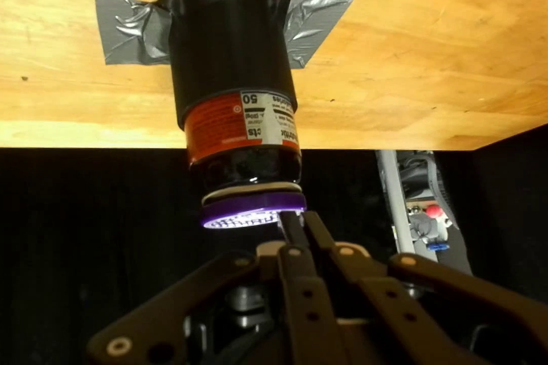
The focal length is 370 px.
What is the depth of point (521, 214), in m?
0.680
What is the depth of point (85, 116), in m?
0.367
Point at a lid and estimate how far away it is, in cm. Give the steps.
Location: (245, 211)
Endpoints: (202, 216), (305, 202)
Size in pixels = √((305 - 202)² + (216 - 202)²) = 104 px
Actual size ≈ 5.6 cm
Distance = focal length × actual size / size in pixels = 370 × 5.6 / 104 = 19.9 cm
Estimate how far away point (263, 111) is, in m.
0.202
